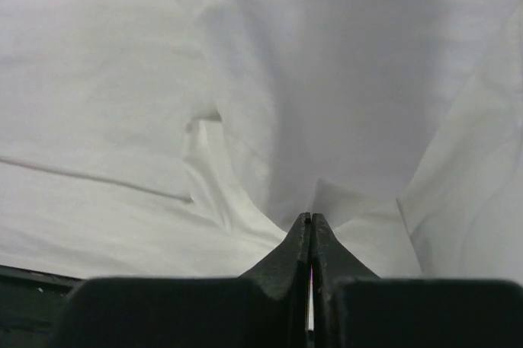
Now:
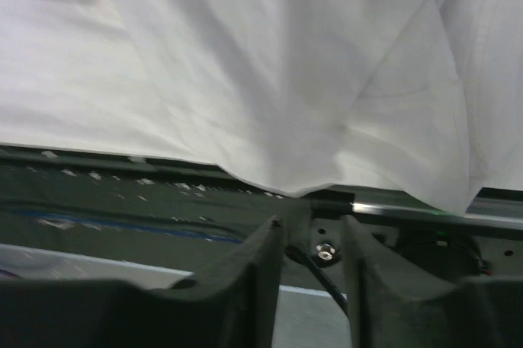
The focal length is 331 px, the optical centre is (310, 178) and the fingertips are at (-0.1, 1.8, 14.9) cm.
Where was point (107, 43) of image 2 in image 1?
[190, 224]
